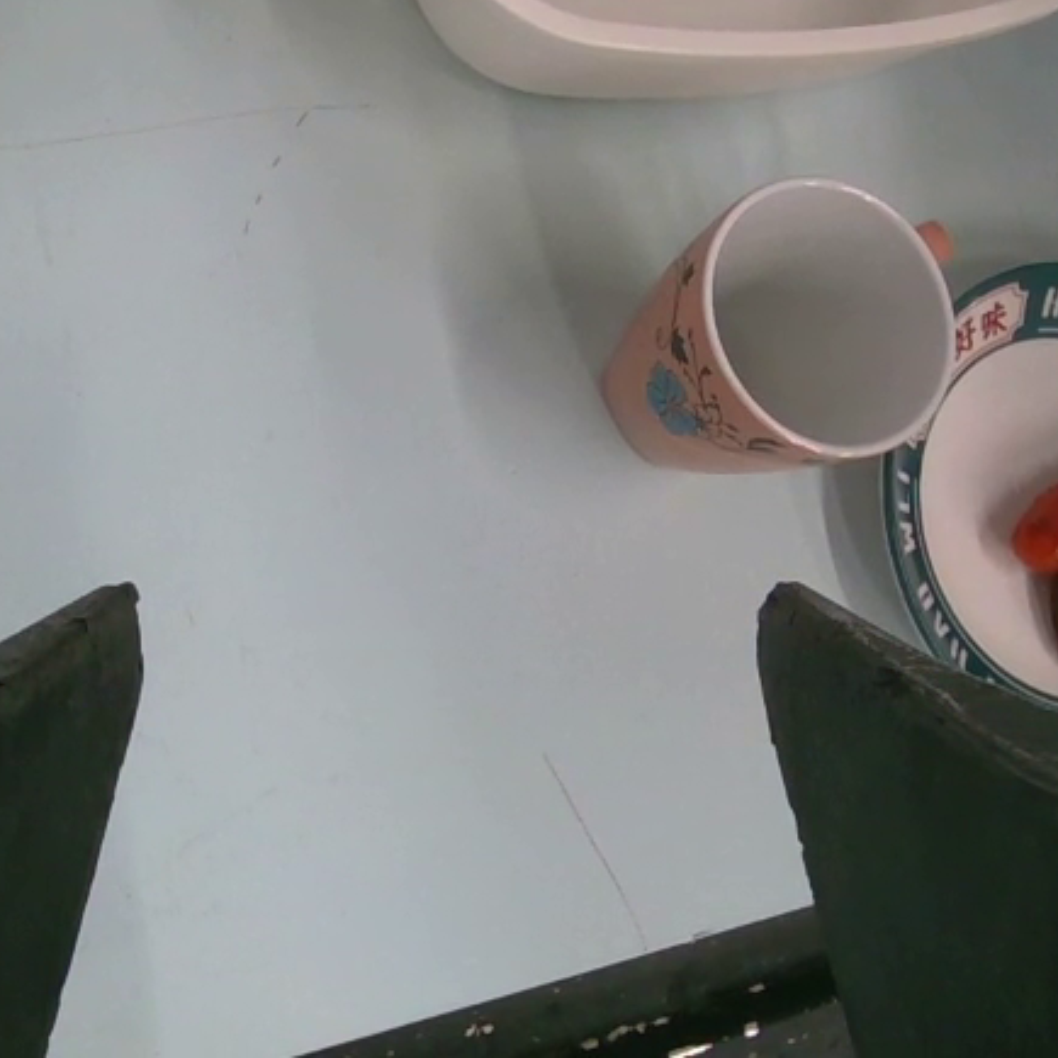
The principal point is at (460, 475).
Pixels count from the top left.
**Question:** With the camera at the origin and axes x right, y up, z forward, what are the coordinates of the mug in centimetres?
**Answer:** (11.3, 4.2, 36.5)

